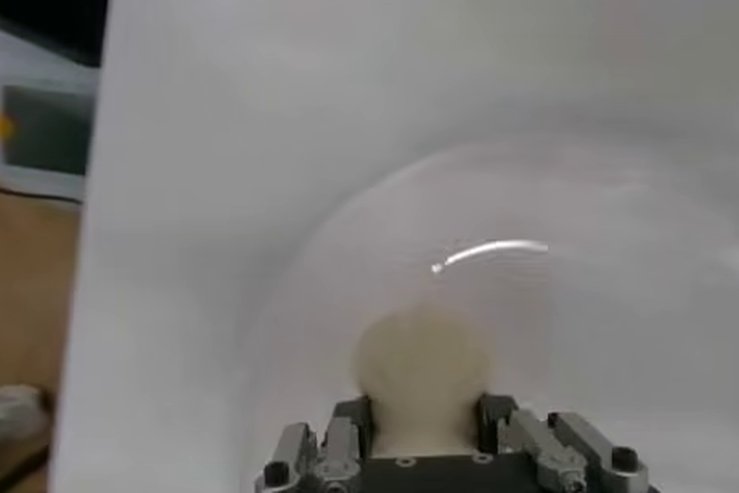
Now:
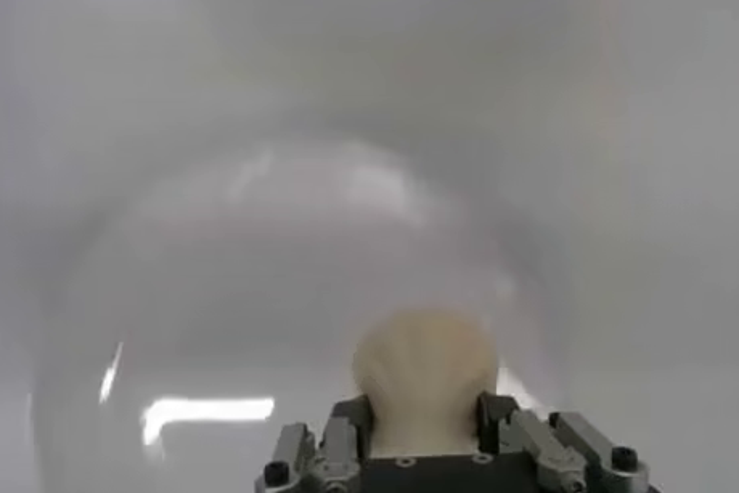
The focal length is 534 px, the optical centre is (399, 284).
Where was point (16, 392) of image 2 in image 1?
[203, 377]
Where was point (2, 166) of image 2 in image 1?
[208, 130]
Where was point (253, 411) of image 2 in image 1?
hidden
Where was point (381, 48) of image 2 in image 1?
[642, 13]
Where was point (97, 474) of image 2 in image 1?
hidden
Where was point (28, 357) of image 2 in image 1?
[216, 341]
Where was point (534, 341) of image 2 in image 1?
out of view
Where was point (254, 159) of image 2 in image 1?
[477, 140]
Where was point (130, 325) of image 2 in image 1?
[324, 318]
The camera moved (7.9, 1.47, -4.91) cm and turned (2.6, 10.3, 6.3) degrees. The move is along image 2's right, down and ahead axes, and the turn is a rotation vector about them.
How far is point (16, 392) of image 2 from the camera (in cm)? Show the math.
Same point in image 1: (203, 377)
Lens distortion: small
With the camera's turn undone = (203, 377) rotated by (-2.6, -10.3, -6.3) degrees = (97, 440)
Disparity in x = 97 - 16 = 81 px
Pixels from centre = 97 - 399 = -302 px
Depth = (focal length · move right - pixels from centre · move ahead) / disparity = (534 · 7.9 - (-302) · (-4.91)) / 81 = (4218.6 - 1482.82) / 81 = 2735.78 / 81 = 33.8 cm
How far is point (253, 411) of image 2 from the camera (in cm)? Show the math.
Same point in image 1: hidden, so can't triangulate
Estimated depth ≈ 35.2 cm
